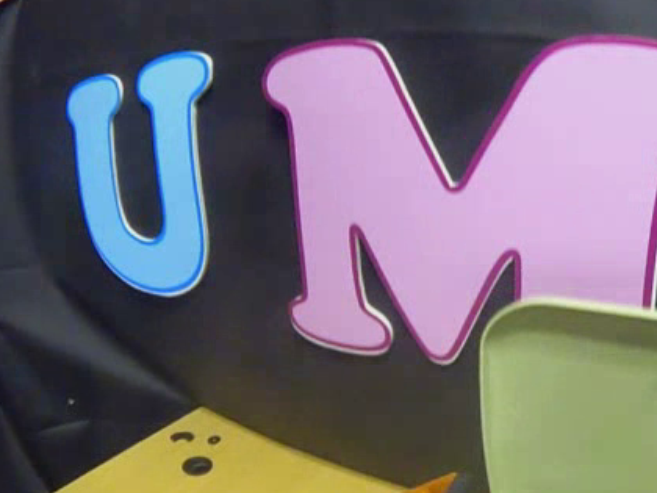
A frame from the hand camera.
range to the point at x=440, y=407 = 0.453 meters
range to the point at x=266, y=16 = 0.408 meters
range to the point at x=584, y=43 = 0.258 meters
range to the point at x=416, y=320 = 0.414 meters
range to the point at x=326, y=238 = 0.438 meters
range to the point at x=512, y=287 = 0.347 meters
